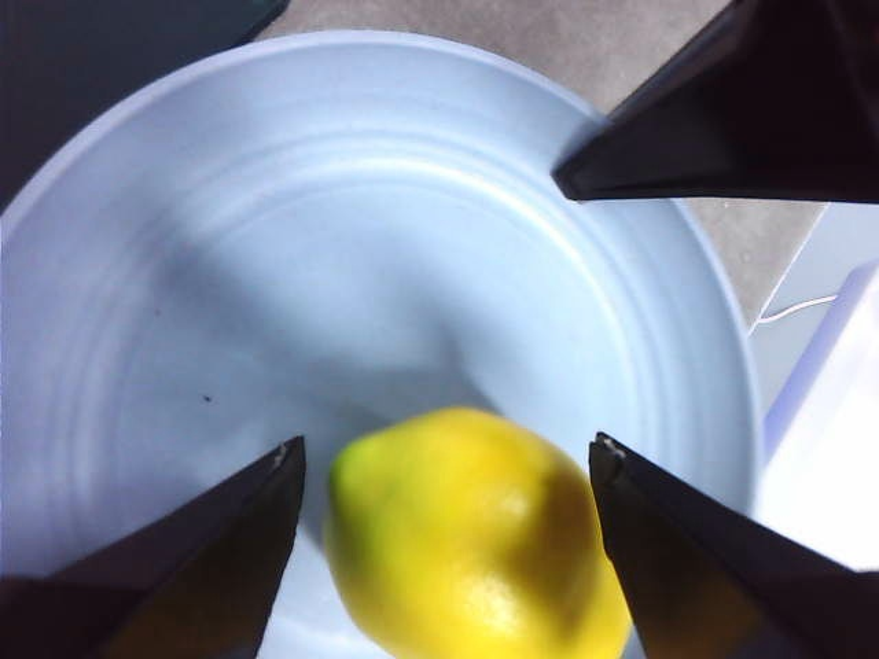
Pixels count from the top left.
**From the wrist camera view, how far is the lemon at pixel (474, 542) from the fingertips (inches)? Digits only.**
0.7

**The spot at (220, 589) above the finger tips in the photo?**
no

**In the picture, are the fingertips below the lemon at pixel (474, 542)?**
no

